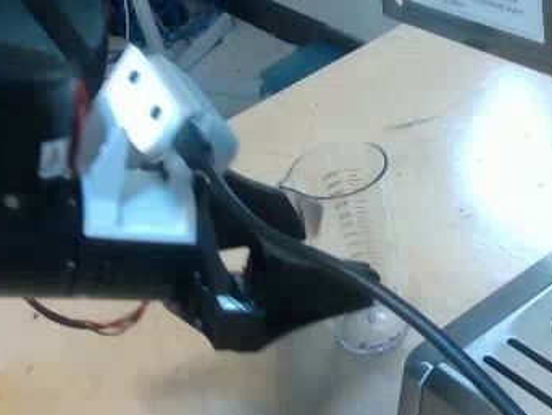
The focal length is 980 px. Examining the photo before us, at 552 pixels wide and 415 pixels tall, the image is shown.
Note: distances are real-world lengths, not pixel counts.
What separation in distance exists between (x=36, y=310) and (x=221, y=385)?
157 millimetres

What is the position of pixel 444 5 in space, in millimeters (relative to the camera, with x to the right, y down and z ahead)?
(56, -66, 331)

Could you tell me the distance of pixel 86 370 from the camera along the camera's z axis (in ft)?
1.915

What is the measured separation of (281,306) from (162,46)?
203.9 cm

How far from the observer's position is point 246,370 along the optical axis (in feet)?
1.816

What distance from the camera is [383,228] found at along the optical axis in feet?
1.692

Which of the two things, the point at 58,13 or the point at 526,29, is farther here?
the point at 58,13

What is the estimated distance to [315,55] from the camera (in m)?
2.311

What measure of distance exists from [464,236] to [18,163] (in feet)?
1.052

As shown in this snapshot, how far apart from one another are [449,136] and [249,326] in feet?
1.073

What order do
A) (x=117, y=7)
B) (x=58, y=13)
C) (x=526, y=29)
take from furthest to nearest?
(x=117, y=7) → (x=58, y=13) → (x=526, y=29)

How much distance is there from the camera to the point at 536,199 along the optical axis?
0.625m

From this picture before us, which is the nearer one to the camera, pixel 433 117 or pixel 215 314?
pixel 215 314

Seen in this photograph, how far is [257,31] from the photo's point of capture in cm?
263.0

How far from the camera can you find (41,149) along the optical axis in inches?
14.68

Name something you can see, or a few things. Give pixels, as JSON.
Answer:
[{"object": "measuring glass", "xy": [349, 223]}]

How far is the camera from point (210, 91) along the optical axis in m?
2.414

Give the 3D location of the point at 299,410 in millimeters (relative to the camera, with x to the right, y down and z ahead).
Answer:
(12, 109, 520)
